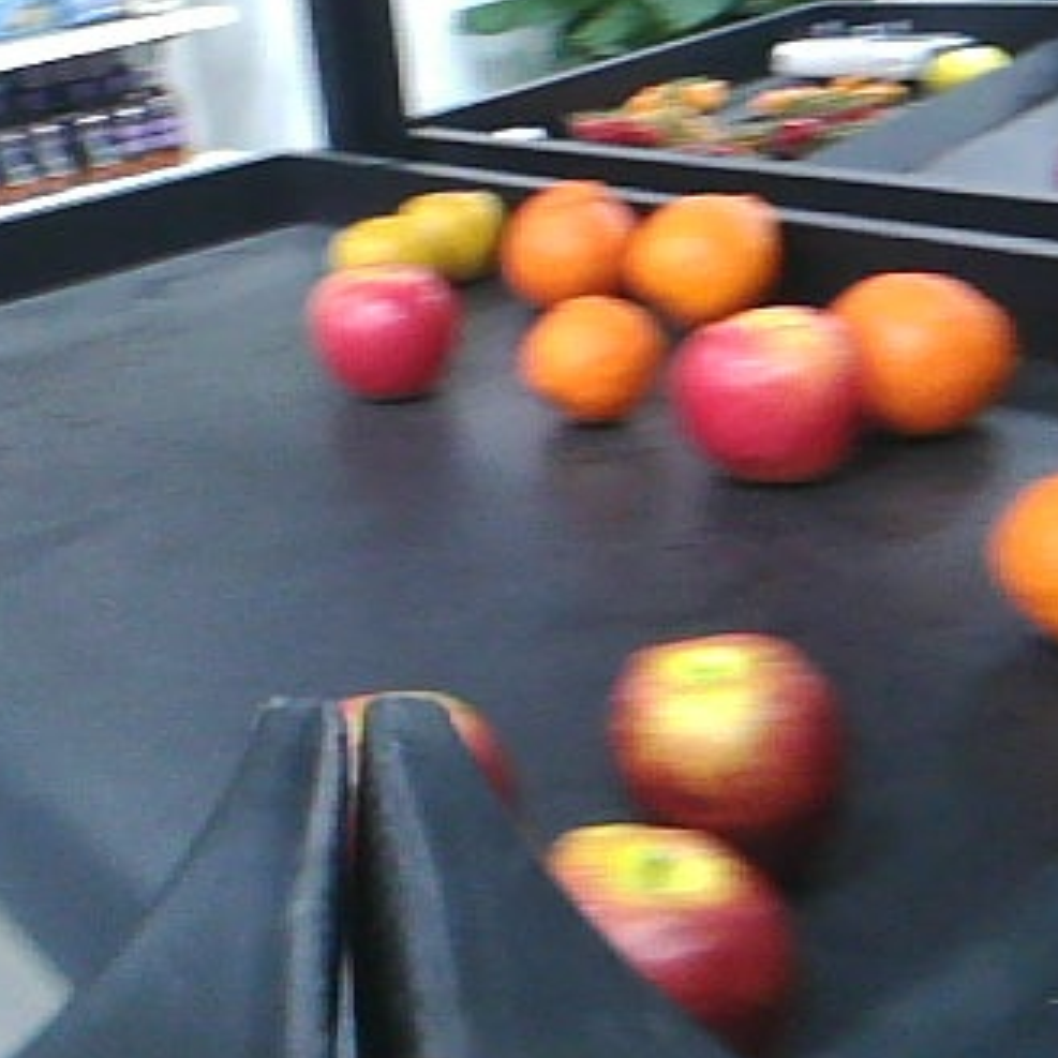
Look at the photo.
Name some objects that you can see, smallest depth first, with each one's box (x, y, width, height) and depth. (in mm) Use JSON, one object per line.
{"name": "red apple", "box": [547, 823, 251, 235], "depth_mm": 432}
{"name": "red apple", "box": [608, 634, 235, 225], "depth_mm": 521}
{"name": "red apple", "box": [669, 306, 196, 176], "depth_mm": 828}
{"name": "orange fruit", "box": [830, 270, 189, 167], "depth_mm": 861}
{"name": "orange fruit", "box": [518, 296, 148, 128], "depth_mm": 952}
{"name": "red apple", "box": [306, 264, 157, 135], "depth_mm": 1031}
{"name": "orange fruit", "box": [621, 193, 160, 135], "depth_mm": 1085}
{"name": "orange fruit", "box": [498, 180, 136, 129], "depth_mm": 1175}

